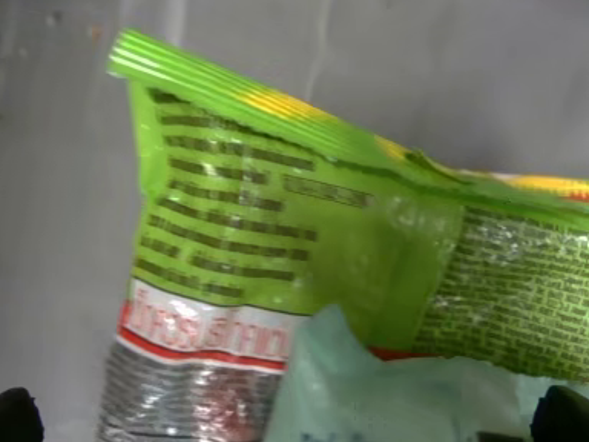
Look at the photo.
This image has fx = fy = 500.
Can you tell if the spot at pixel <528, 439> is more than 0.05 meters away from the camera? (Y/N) Y
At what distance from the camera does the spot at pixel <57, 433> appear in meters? roughly 0.139 meters
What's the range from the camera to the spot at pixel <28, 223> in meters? roughly 0.133 meters
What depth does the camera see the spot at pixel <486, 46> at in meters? roughly 0.136 meters
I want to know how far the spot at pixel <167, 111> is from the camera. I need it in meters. roughly 0.104 meters
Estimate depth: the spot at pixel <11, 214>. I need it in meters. roughly 0.132 meters
